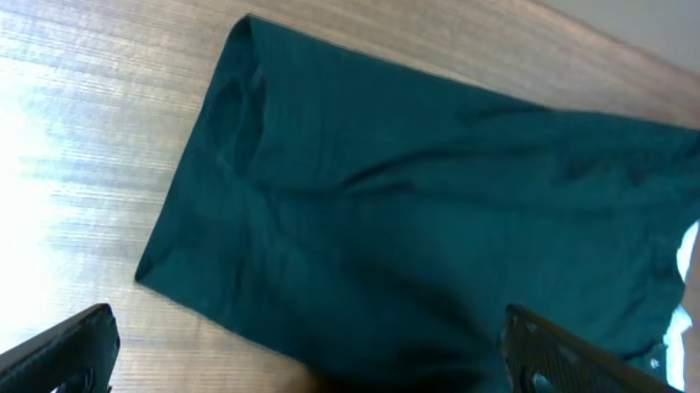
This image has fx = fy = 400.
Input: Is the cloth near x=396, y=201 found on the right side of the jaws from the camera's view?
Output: yes
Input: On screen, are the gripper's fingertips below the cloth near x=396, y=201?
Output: Yes.
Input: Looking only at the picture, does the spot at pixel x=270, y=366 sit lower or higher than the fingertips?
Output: The spot at pixel x=270, y=366 is lower in the picture.
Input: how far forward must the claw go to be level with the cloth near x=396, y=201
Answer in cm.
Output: 20.0 cm more.
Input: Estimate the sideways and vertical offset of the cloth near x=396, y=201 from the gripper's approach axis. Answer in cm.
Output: Shift 6.6 cm right and 7.5 cm down.
